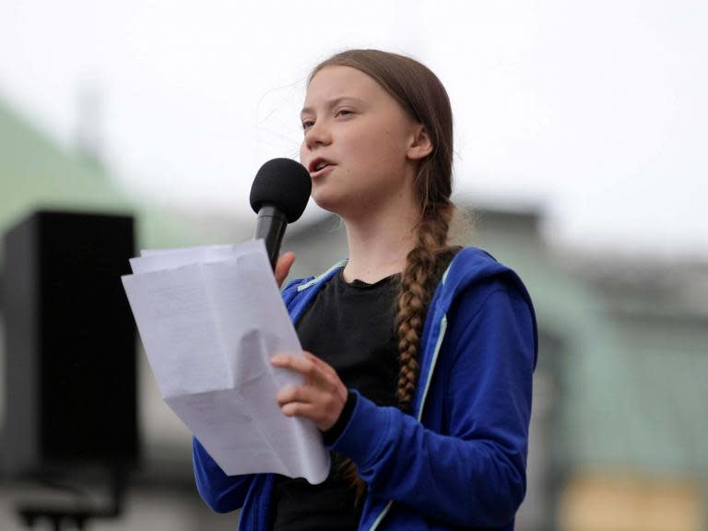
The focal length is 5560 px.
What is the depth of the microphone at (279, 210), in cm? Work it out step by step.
Edges: (286, 158), (272, 269)
Physical size across the line of sight ≈ 14.2 cm
Size in pixels = sqrt((286 - 272)^2 + (269 - 158)^2) = 112 px
Distance = focal length * physical size / size in pixels = 5560 * 14.2 / 112 = 704.9 cm
